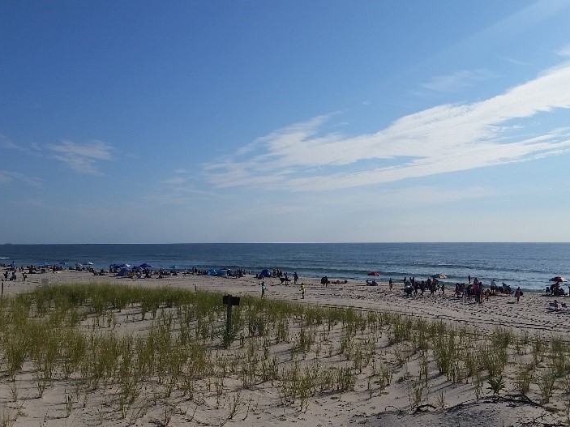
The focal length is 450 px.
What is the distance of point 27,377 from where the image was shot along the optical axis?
6461mm

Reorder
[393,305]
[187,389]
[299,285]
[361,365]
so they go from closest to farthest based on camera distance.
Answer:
[187,389] → [361,365] → [393,305] → [299,285]

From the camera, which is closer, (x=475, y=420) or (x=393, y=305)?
(x=475, y=420)

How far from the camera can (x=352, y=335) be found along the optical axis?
10.3m

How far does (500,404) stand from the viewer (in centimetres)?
493

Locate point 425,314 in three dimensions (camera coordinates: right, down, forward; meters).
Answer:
(6.11, 4.42, 19.08)

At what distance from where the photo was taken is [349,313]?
12024mm

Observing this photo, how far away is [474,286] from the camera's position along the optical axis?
29.1 m

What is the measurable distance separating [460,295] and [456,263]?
47.7 metres

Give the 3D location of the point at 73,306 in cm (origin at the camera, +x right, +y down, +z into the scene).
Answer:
(-604, 269, 1338)

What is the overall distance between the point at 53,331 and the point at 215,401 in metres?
4.00

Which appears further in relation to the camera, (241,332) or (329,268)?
(329,268)

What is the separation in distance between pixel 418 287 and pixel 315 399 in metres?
30.2

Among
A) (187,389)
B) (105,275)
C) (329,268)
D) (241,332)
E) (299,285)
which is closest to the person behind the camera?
(187,389)

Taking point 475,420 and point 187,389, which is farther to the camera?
point 187,389

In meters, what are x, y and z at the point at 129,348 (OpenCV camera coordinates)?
(-2.38, 2.09, 7.12)

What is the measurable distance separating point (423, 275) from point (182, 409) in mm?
51155

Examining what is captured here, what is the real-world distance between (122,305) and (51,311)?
2.40 m

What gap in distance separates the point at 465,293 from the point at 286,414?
90.0 feet

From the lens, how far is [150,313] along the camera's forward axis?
13.2 m

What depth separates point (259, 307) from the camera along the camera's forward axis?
1329 cm

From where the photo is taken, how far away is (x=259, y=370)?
7.12 meters

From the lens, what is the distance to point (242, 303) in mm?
14181
